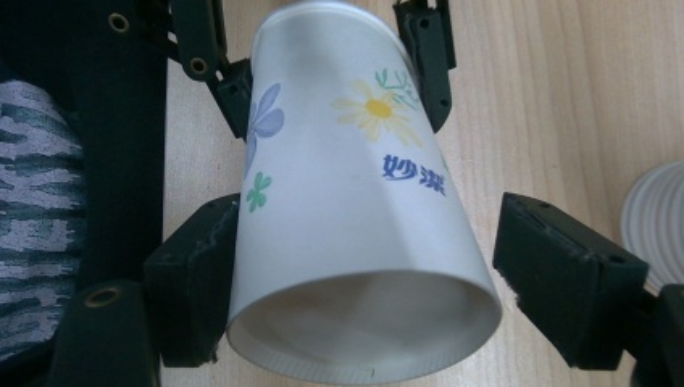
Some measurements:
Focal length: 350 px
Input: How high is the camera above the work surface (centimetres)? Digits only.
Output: 18.1
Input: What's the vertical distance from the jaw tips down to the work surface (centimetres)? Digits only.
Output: 6.9
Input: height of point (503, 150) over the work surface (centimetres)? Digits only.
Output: 0.0
